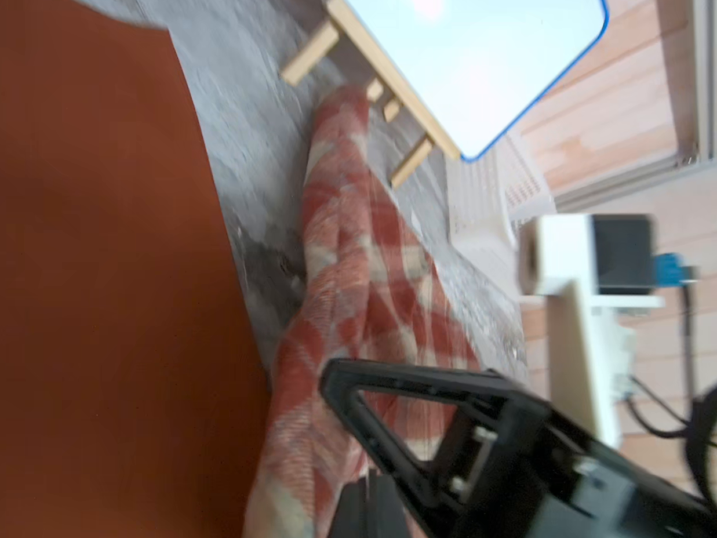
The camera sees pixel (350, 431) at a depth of 15.8 cm.
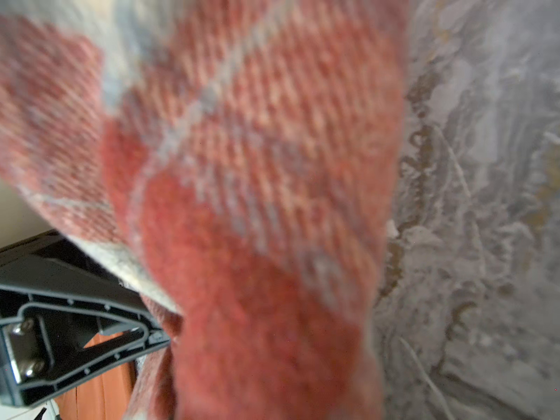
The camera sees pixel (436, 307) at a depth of 7.9 cm.
